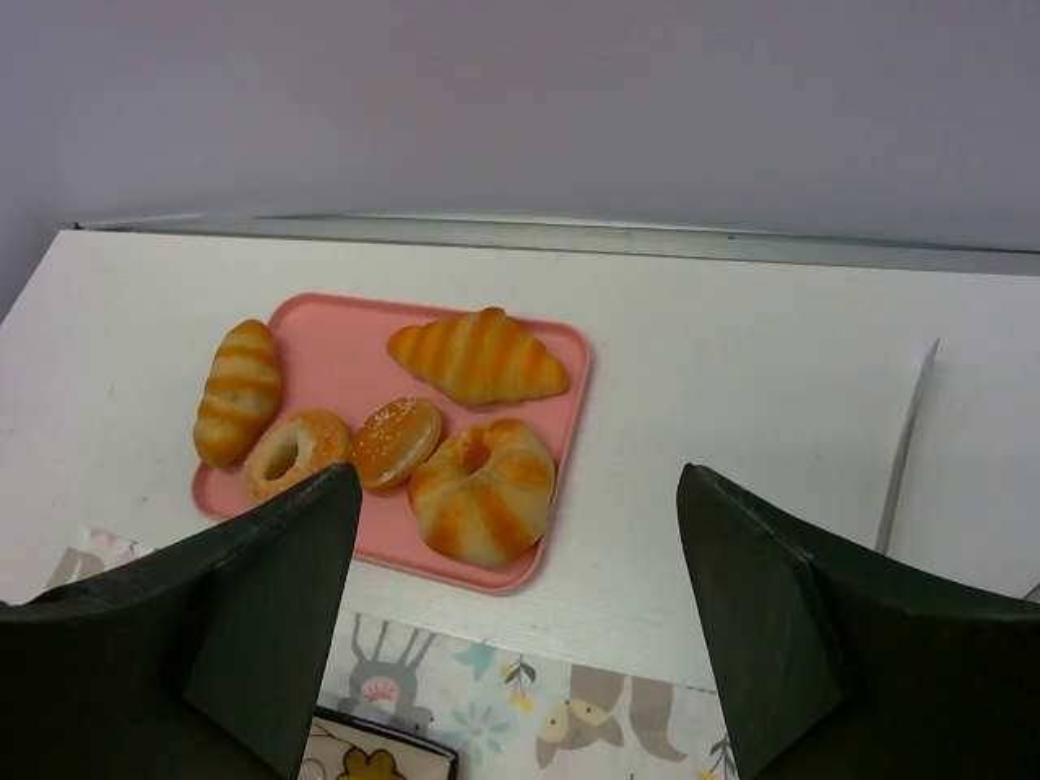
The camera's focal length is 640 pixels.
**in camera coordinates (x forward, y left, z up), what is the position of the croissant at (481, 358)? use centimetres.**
(48.6, 2.4, 2.2)

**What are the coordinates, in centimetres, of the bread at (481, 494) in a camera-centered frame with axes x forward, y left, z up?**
(42.9, 2.2, -7.2)

